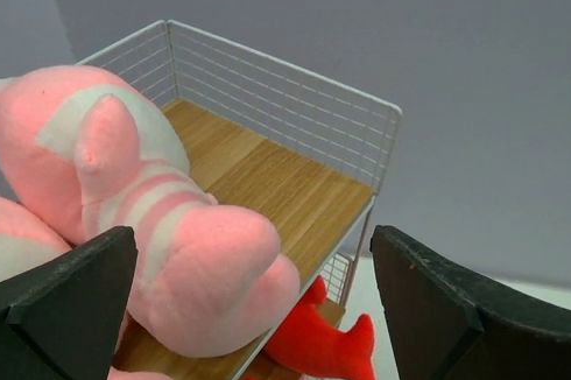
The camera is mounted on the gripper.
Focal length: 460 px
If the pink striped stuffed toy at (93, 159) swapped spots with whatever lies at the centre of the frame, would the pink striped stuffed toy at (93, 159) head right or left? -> right
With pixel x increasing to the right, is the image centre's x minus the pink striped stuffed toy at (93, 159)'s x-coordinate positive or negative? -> positive
